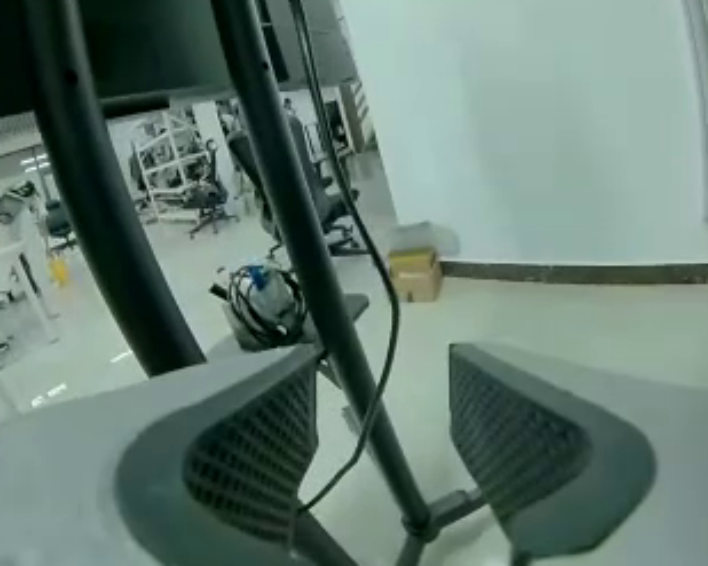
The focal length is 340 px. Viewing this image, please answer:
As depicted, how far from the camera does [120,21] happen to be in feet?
0.825

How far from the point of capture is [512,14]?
924 mm

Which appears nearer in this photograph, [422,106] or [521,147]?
[521,147]

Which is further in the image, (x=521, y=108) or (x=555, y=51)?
(x=521, y=108)

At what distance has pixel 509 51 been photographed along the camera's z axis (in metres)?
1.009

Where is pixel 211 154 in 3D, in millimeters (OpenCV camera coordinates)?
(-1708, -1438, 3753)

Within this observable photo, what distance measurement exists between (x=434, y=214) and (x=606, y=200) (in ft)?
2.500

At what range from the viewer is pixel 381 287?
6.060 feet

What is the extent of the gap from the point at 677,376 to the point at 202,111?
448.0 centimetres

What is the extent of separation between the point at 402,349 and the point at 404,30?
133.1 cm

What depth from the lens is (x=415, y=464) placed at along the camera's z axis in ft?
3.098

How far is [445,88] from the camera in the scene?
4.064ft

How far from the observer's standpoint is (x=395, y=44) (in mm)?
1255

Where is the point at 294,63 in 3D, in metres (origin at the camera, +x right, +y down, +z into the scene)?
(-0.100, -0.338, 0.465)

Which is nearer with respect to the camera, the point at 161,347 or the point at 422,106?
the point at 161,347

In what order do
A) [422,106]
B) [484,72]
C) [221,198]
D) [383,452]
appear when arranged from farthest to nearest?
[221,198]
[422,106]
[484,72]
[383,452]

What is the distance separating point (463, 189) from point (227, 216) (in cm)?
339.0

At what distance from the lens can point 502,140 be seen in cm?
122.3

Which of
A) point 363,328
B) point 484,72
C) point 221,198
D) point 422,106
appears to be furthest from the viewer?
point 221,198

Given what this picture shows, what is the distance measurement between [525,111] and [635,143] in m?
0.426

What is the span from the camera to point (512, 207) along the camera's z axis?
135.8 centimetres

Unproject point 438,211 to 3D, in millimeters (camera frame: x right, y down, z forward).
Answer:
(400, -325, 1582)

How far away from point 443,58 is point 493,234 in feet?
2.645
